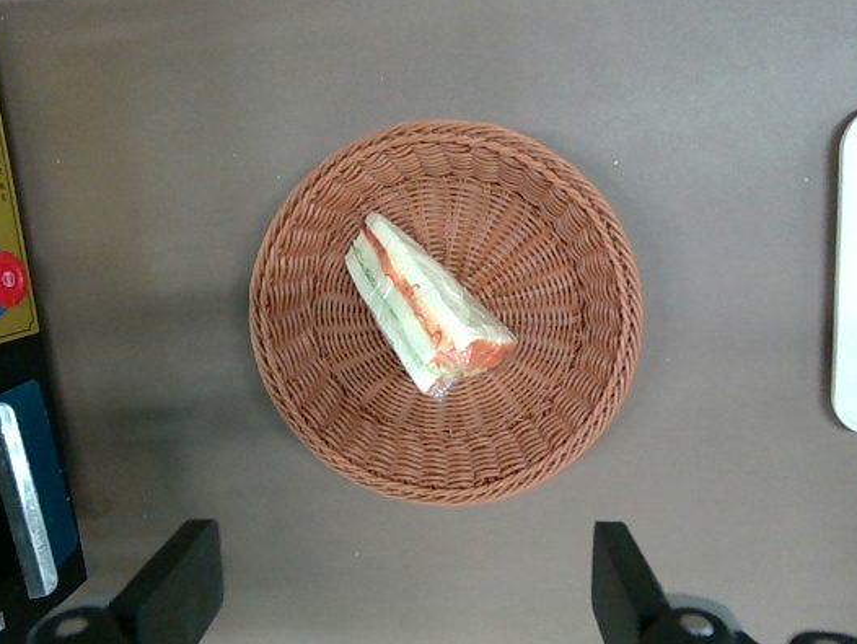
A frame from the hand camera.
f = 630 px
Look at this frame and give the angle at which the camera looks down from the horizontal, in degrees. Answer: 76
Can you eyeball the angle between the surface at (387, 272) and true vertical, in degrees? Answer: 41
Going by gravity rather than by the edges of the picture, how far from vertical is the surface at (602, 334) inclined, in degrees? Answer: 27
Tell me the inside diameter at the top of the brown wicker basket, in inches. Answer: 10.8
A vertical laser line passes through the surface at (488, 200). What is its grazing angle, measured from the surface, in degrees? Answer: 81
